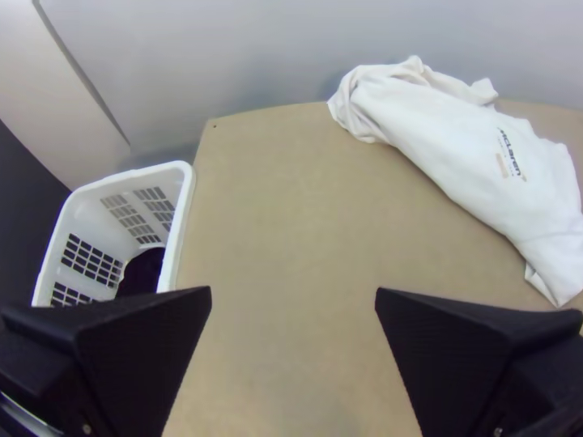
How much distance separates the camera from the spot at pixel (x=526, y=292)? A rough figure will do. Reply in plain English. From the lens, the spot at pixel (x=526, y=292) is about 0.25 m away.
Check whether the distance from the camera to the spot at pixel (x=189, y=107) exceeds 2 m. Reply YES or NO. NO
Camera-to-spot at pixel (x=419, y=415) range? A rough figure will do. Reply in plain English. The spot at pixel (x=419, y=415) is at a depth of 0.07 m.
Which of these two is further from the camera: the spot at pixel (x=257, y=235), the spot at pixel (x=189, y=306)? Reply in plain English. Of the spot at pixel (x=257, y=235) and the spot at pixel (x=189, y=306), the one sitting further away is the spot at pixel (x=257, y=235).
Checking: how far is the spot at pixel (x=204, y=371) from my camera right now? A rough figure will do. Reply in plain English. The distance between the camera and the spot at pixel (x=204, y=371) comes out to 0.29 m.
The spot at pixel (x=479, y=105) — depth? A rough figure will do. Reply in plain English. Along the camera's viewing axis, the spot at pixel (x=479, y=105) is 0.41 m out.
